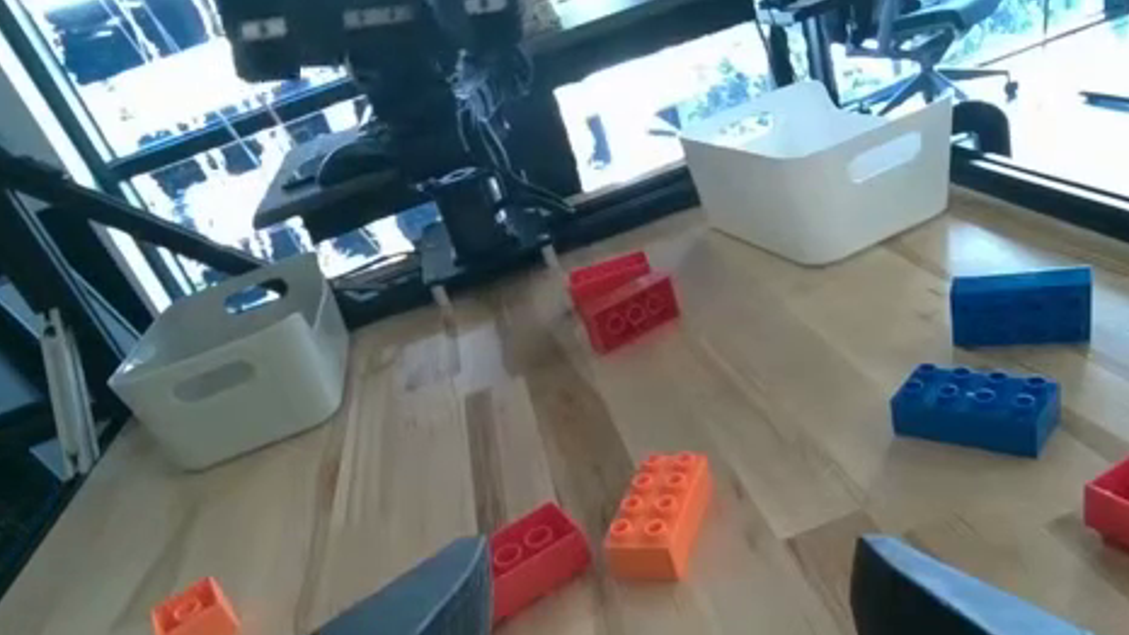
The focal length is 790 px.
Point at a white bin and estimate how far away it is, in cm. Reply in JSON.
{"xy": [820, 178], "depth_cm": 51.0}
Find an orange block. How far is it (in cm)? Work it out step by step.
Pixel: (652, 529)
Endpoints: (620, 502), (698, 527)
Span in pixels = √((698 − 620)² + (527 − 502)²) = 82 px
Physical span ≈ 3.7 cm
Depth = focal length × physical span / span in pixels = 790 × 3.7 / 82 = 35.6 cm
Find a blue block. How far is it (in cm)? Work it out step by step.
Pixel: (970, 408)
Endpoints: (970, 443), (981, 371)
Span in pixels = √((981 − 970)² + (443 − 371)²) = 73 px
Physical span ≈ 3.3 cm
Depth = focal length × physical span / span in pixels = 790 × 3.3 / 73 = 35.7 cm
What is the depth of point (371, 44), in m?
0.516
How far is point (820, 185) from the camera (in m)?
0.514
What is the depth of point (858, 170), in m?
0.518
